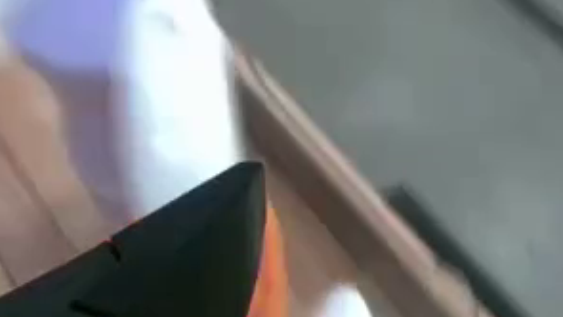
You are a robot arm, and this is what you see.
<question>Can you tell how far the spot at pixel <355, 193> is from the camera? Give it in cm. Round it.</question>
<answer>About 44 centimeters from the camera.</answer>
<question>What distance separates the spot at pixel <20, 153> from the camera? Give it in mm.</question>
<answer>Somewhere near 457 millimeters.</answer>
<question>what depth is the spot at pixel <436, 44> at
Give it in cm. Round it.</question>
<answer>It's 157 centimeters away.</answer>
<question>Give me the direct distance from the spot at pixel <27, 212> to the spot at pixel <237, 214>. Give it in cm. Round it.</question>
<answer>It comes to 38 centimeters.</answer>
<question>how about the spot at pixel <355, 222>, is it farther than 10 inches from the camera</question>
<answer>yes</answer>
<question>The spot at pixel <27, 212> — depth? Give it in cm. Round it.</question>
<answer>Roughly 44 centimeters from the viewpoint.</answer>
